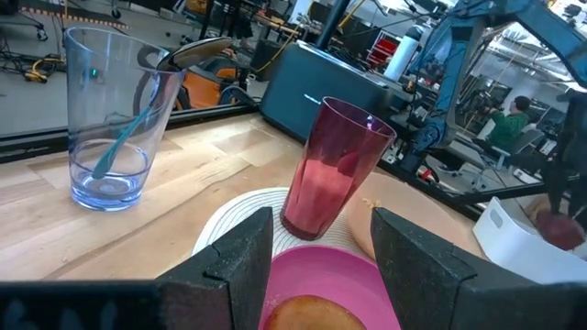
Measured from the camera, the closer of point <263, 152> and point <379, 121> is point <379, 121>.
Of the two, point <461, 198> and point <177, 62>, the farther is point <461, 198>.
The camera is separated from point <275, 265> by 274 mm.
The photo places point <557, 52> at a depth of 525 mm.
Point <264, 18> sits 4592 mm from the camera.
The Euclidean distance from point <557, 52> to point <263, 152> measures 552 mm.
